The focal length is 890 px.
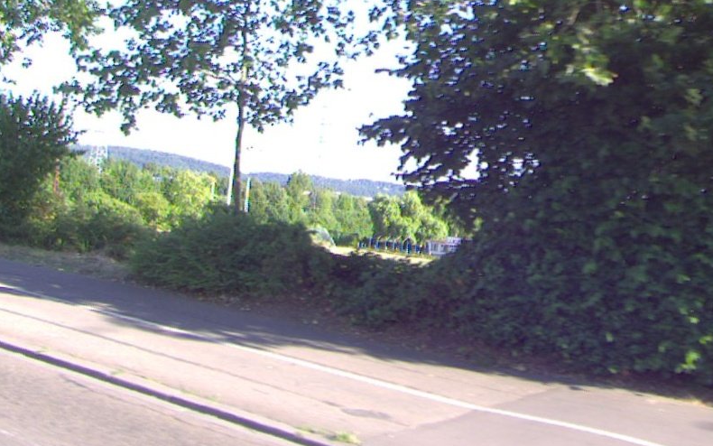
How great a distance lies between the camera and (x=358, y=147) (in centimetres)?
1195

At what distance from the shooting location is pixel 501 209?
34.6ft

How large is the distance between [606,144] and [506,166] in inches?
60.2

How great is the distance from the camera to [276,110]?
14.7 metres

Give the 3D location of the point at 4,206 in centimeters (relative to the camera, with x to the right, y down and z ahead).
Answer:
(-691, -31, 1854)

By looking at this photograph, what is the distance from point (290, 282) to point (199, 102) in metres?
4.25

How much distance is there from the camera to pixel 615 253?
361 inches

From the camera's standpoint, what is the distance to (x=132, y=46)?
48.6 feet

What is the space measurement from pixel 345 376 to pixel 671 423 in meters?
3.13

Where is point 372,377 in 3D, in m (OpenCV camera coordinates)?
(0.17, 1.50, 8.94)

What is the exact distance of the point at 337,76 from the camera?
509 inches

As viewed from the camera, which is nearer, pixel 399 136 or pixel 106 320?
pixel 106 320

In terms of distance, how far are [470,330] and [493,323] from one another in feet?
1.13

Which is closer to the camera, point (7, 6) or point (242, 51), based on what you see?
point (242, 51)

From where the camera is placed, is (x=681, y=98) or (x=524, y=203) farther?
(x=524, y=203)

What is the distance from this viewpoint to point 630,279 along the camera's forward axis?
899 cm

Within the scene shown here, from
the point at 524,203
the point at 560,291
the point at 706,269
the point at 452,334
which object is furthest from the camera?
the point at 452,334

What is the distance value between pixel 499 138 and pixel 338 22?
496cm

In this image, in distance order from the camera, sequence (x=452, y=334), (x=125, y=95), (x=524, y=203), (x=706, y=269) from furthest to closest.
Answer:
(x=125, y=95)
(x=452, y=334)
(x=524, y=203)
(x=706, y=269)

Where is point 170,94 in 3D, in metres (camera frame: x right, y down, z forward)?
(-3.10, -2.09, 15.52)

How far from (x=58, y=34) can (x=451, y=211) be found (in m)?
18.4

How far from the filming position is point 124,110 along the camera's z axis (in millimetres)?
14447

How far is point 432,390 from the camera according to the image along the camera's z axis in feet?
28.3
